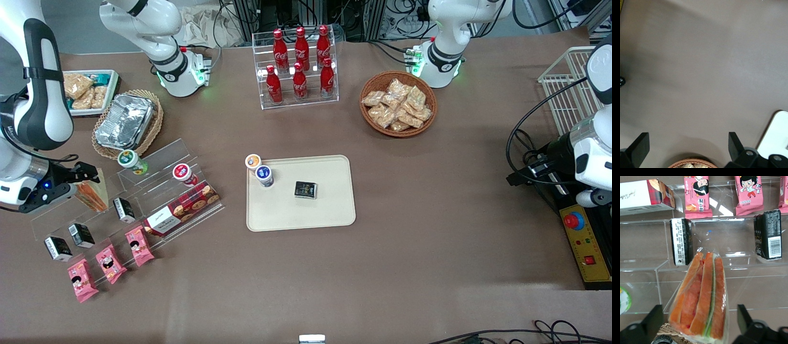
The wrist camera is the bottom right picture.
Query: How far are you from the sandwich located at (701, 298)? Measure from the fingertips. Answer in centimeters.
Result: 2.5 centimeters.
